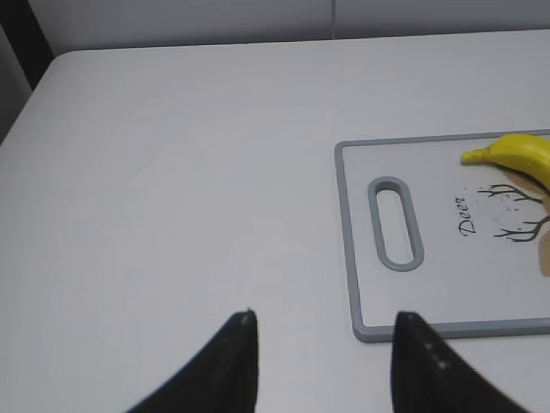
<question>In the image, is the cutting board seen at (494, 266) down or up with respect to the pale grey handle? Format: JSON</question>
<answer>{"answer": "down"}</answer>
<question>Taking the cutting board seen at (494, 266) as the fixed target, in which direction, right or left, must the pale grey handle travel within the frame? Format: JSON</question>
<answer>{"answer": "right"}</answer>
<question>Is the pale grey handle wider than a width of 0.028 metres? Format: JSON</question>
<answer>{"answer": true}</answer>
